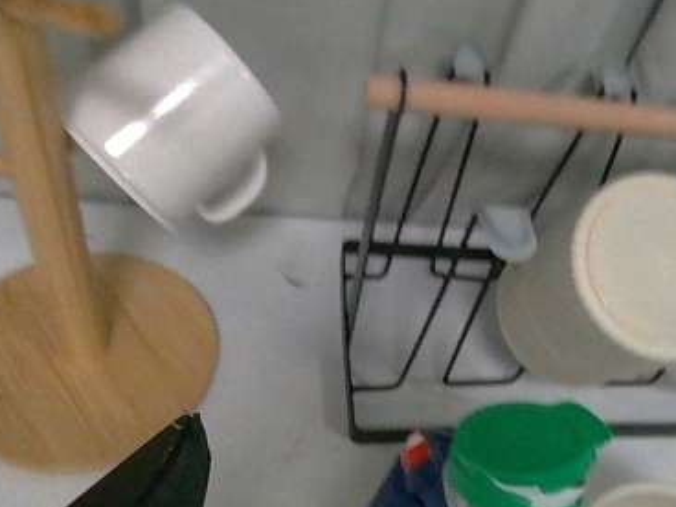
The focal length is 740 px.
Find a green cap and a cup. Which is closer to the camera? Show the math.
Green cap: at (520, 458), depth ≈ 15.7 cm
Cup: at (173, 114), depth ≈ 27.8 cm
Comparison: 15.7 < 27.8
Answer: green cap
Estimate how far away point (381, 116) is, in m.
0.387
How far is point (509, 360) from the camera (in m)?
0.424
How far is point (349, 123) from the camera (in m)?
0.389
